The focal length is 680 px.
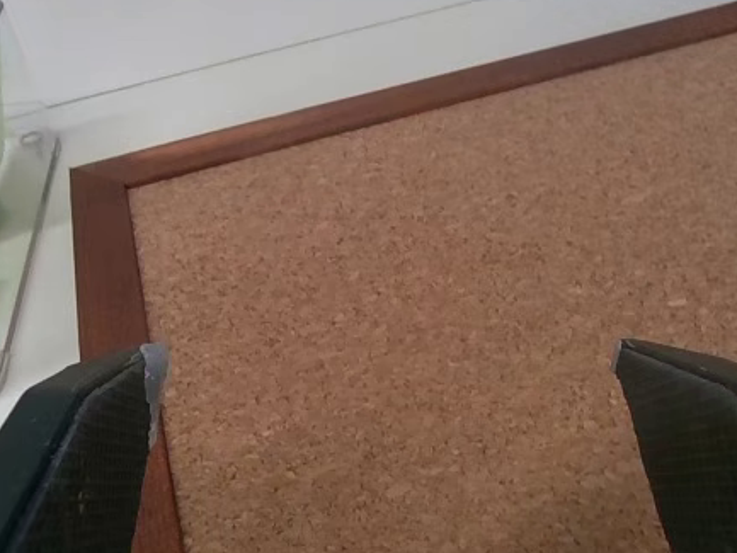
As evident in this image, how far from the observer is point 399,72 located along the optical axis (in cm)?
28.5

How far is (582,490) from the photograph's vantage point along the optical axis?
5.34 inches

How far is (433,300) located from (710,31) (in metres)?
0.173

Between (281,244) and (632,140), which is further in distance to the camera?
(632,140)

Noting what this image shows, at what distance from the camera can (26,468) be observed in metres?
0.064

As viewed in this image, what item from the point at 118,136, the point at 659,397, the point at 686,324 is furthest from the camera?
the point at 118,136

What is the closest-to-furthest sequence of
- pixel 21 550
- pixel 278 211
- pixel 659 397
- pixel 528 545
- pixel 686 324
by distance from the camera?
pixel 21 550 → pixel 659 397 → pixel 528 545 → pixel 686 324 → pixel 278 211

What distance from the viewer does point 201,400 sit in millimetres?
158

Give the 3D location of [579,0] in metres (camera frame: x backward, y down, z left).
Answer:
(-0.319, -0.128, -0.097)

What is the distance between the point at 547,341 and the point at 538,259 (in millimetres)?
28

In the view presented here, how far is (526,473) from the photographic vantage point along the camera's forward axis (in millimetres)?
139

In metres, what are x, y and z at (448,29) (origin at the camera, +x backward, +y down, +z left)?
(-0.308, -0.111, -0.036)

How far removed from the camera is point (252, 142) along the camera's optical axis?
9.16 inches

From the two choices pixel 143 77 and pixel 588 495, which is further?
pixel 143 77

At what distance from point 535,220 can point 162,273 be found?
108 mm

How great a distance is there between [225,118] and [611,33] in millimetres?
154

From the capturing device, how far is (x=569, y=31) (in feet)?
0.977

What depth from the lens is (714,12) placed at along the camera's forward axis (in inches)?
10.66

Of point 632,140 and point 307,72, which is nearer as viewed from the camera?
point 632,140

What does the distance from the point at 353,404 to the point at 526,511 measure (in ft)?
0.147

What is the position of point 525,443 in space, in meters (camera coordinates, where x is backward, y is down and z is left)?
(-0.144, 0.036, -0.034)

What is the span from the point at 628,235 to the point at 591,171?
3.0cm

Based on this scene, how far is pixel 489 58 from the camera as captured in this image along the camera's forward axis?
0.285 metres
